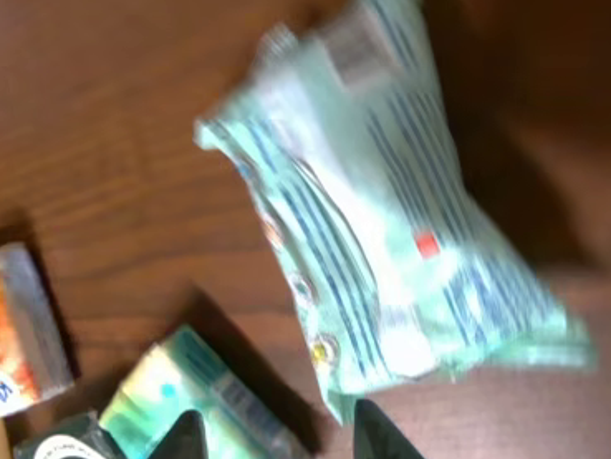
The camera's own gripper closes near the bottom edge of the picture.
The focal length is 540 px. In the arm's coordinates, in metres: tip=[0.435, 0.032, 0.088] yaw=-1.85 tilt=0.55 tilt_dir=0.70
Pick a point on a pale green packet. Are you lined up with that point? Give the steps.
Pale green packet: pixel (424, 300)
Where the gripper would land: (366, 358)
Gap right in the picture ≈ 0.015 m
Gap up in the picture ≈ 0.018 m
Picture right, in the arm's axes = (cos(yaw), sin(yaw)) = (cos(-1.85), sin(-1.85)) = (-0.276, -0.961)
Picture up, in the arm's axes = (-sin(yaw), cos(yaw)) = (0.961, -0.276)
Move = gap right × picture right + gap up × picture up = 0.015 × (-0.276, -0.961) + 0.018 × (0.961, -0.276) = (0.013, -0.019) m
Goal = tip + move = (0.435, 0.032) + (0.013, -0.019) = (0.448, 0.013) m
Length of the move = √(0.013² + (-0.019)²) = 0.023 m
Lined up (within 0.02 m)? 0.023 ≥ 0.02, so no
